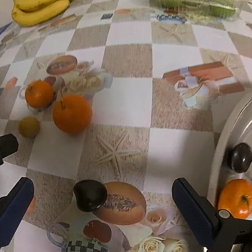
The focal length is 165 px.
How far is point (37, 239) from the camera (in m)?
0.14
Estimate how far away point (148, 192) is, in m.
0.14
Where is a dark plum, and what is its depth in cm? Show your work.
Position in the image: (90, 195)
Opposite edges: (75, 198), (107, 190)
Size in the image = sqrt((107 - 75)**2 + (198 - 190)**2) = 33 px
Real size ~ 2.8 cm
Depth = focal length * real size / size in the image = 165 * 2.8 / 33 = 14.0 cm
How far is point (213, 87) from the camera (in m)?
0.15
